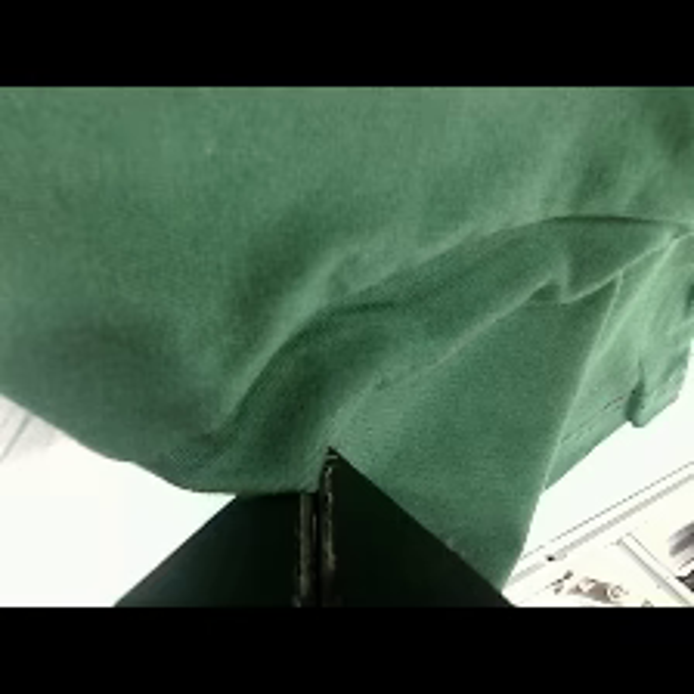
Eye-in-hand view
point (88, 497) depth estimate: 14.5 cm
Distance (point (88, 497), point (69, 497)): 0.4 cm
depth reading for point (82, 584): 16.2 cm
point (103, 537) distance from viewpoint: 15.6 cm
